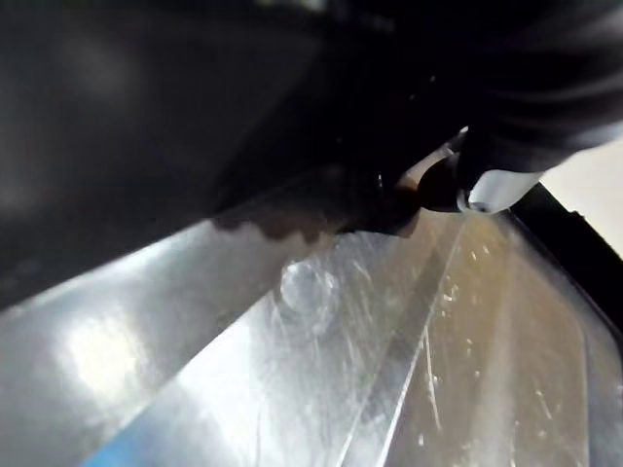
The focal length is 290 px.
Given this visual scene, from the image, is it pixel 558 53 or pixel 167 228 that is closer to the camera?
pixel 558 53

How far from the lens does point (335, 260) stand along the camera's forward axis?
92 mm

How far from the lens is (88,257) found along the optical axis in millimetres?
58

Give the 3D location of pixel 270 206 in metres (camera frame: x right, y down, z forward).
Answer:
(-0.015, -0.011, 0.089)

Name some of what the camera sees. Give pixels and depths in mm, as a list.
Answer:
- dark shell (146, 118): 50 mm

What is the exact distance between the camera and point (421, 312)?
10.1 cm

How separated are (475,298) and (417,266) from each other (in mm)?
33

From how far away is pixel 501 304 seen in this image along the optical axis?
0.440 feet

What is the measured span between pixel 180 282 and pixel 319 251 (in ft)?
0.132

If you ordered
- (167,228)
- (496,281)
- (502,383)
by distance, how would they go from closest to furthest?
(167,228) → (502,383) → (496,281)

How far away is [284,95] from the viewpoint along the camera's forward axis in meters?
0.065

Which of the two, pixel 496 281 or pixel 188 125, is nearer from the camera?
pixel 188 125

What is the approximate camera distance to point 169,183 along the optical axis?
0.063 m

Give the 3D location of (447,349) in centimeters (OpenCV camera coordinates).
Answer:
(4.3, 3.7, 9.9)

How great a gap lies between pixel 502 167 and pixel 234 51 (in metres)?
0.068

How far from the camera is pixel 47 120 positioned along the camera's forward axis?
41 millimetres

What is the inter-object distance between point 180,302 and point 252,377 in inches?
0.90

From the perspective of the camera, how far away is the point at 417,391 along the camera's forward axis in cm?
8.4
